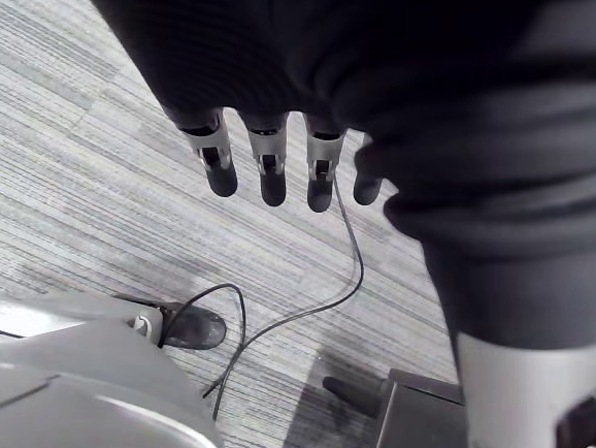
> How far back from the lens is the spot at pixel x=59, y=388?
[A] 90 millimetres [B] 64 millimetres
[A] 90 millimetres
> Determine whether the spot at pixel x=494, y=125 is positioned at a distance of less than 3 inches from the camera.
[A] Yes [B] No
[A] Yes
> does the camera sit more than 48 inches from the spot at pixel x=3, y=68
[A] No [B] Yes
[A] No
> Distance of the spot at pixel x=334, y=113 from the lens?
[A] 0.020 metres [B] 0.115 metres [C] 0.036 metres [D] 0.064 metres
[D] 0.064 metres
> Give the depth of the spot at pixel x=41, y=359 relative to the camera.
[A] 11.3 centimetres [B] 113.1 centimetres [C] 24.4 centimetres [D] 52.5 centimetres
[A] 11.3 centimetres
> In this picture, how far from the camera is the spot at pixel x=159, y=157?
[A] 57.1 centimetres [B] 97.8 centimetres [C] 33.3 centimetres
[A] 57.1 centimetres
